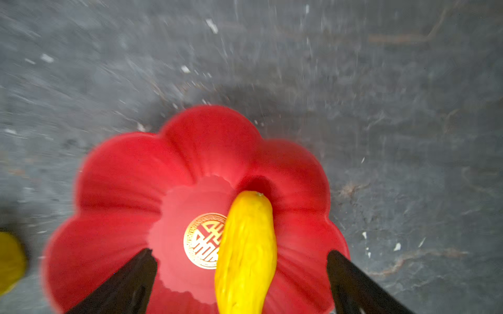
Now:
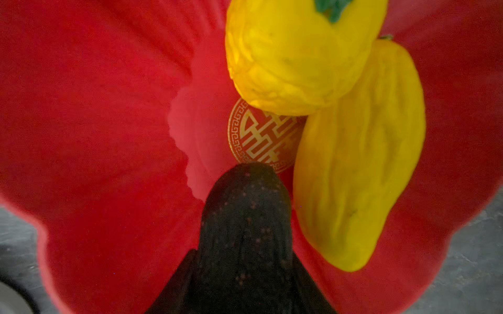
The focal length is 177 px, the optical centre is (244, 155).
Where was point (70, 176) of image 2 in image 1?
[86, 292]
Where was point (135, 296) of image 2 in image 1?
out of view
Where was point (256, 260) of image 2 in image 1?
out of view
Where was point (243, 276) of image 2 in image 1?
out of view
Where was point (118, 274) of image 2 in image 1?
out of view
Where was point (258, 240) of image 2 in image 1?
out of view
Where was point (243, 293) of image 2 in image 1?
out of view
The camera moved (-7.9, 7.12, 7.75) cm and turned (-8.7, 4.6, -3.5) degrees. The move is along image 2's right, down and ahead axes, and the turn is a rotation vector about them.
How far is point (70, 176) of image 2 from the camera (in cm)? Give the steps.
In image 1: (86, 292)
Lens distortion: small, but non-square pixels can throw off triangulation
Depth by eye ≈ 7.9 cm
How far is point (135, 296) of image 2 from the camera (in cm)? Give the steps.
In image 1: out of view, so can't triangulate
Depth by eye ≈ 9.8 cm
